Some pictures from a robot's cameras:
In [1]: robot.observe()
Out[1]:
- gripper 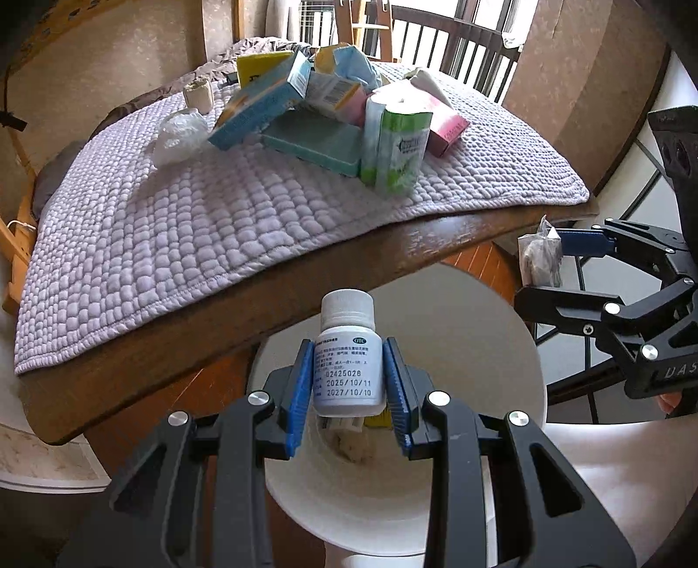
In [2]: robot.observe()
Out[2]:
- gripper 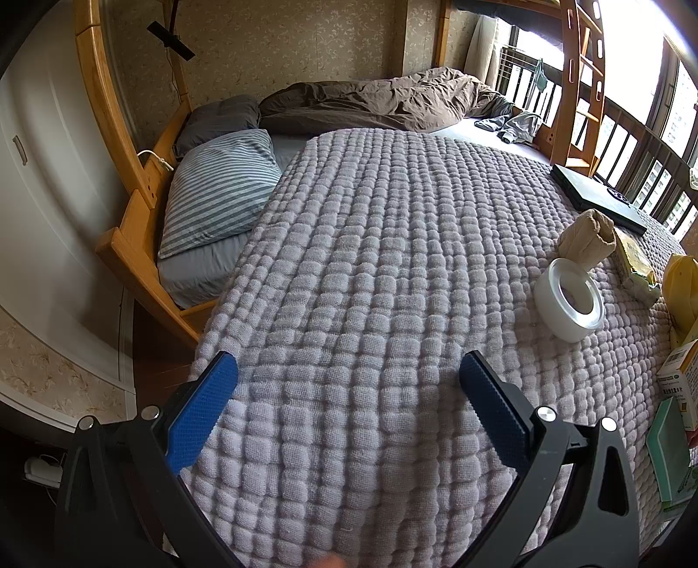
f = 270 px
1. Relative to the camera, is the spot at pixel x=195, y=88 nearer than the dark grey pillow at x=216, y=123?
no
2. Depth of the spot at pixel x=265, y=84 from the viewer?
146 cm
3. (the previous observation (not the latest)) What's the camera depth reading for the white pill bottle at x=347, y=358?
10 cm
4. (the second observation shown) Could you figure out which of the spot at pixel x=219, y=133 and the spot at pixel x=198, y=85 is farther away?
the spot at pixel x=198, y=85
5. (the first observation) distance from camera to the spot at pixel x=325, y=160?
17 cm
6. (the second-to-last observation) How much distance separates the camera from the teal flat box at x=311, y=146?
17 cm
